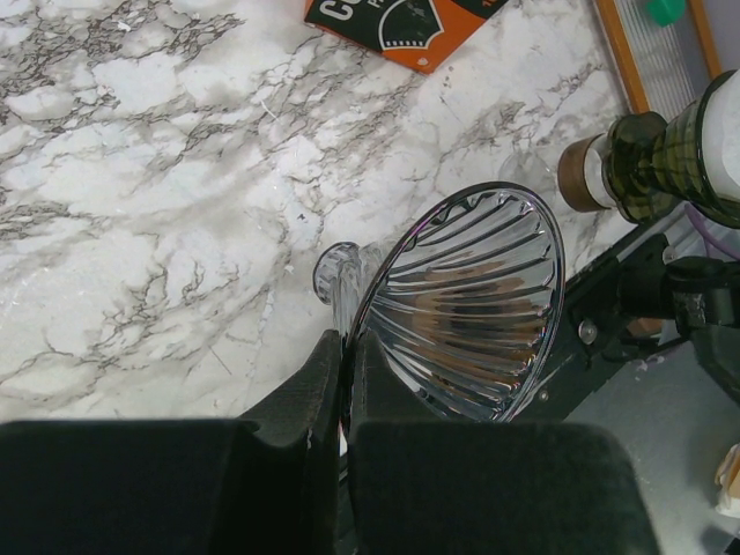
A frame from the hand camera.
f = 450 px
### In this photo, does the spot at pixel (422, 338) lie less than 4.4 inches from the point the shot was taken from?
No.

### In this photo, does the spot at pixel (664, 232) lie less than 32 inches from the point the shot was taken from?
Yes.

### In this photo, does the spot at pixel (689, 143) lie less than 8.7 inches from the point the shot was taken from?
No.

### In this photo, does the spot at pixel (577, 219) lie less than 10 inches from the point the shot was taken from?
No.

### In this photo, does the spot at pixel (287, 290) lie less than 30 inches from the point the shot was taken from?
Yes.

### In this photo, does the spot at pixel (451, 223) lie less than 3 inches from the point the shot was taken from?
No.

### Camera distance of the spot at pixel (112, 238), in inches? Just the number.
13.4

